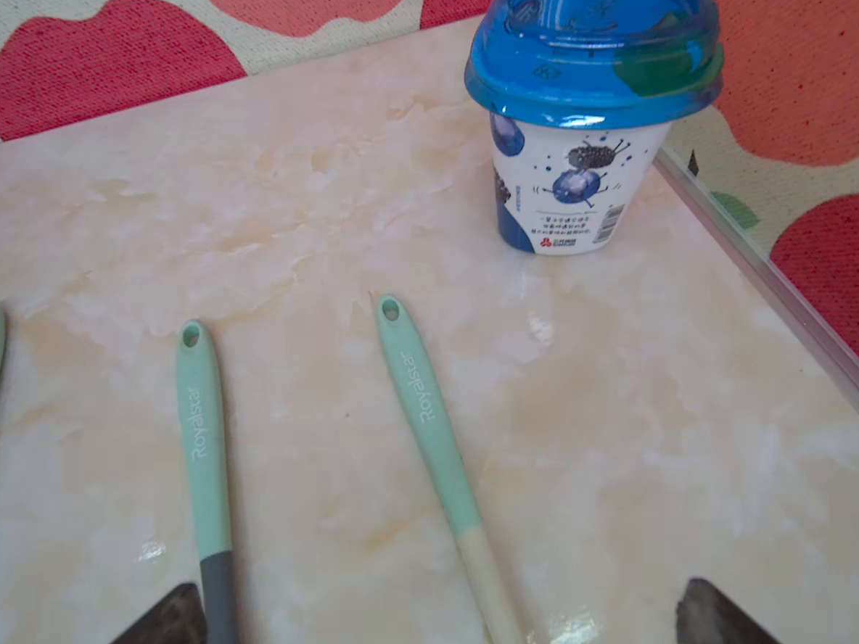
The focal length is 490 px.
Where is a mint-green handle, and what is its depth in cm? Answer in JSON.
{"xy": [405, 356], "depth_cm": 23.2}
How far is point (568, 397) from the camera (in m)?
0.228
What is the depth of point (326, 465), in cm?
21.6
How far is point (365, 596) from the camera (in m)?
0.189
